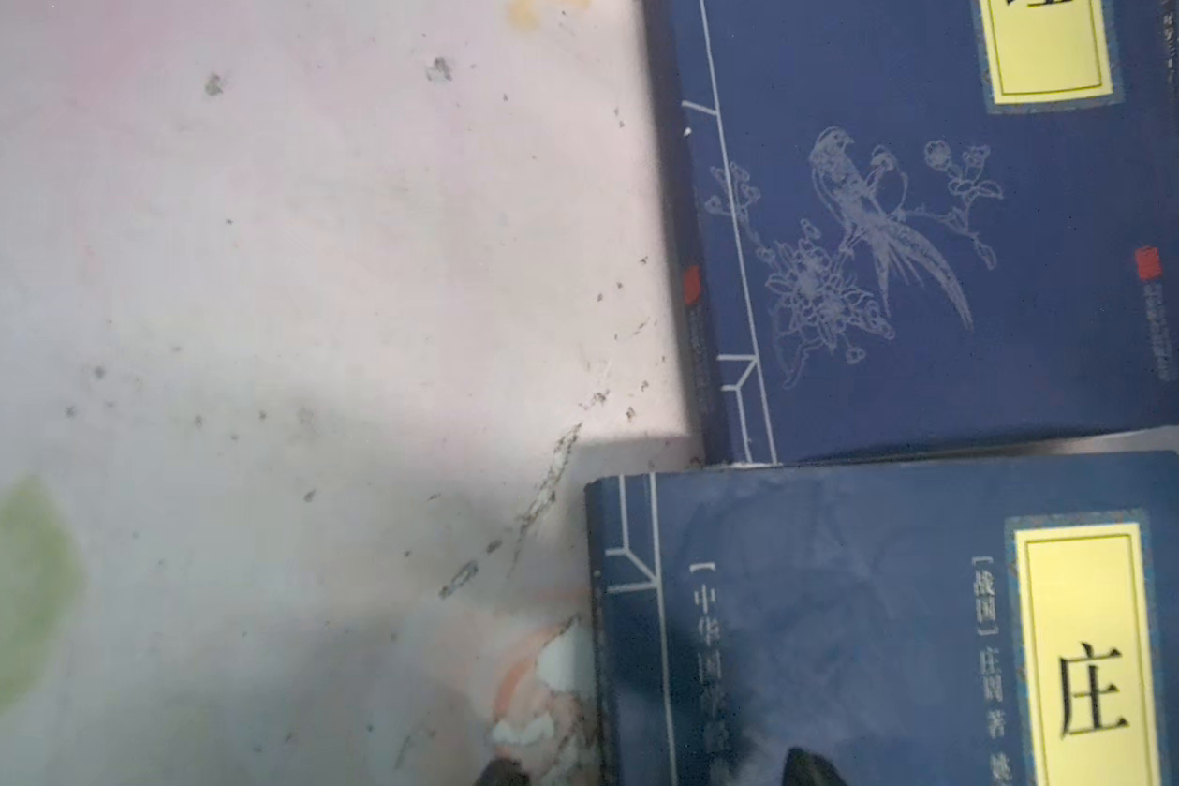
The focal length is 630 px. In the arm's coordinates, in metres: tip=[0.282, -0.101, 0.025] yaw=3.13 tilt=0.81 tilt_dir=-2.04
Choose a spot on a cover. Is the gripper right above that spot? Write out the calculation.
Cover: pixel (933, 253)
Where the gripper would land: (655, 763)
Offset right in the picture ≈ 0.068 m
Offset up in the picture ≈ 0.091 m
Picture right, in the arm's axes = (cos(yaw), sin(yaw)) = (cos(3.13), sin(3.13)) = (-1.000, 0.012)
Picture up, in the arm's axes = (-sin(yaw), cos(yaw)) = (-0.012, -1.000)
Move = offset right · picture right + offset up · picture up = 0.068 · (-1.000, 0.012) + 0.091 · (-0.012, -1.000) = (-0.069, -0.090) m
Target = tip + move = (0.282, -0.101) + (-0.069, -0.090) = (0.213, -0.191) m
Distance to move = √((-0.069)² + (-0.090)²) = 0.113 m
Lined up (within 0.02 m)? 0.113 ≥ 0.02, so no
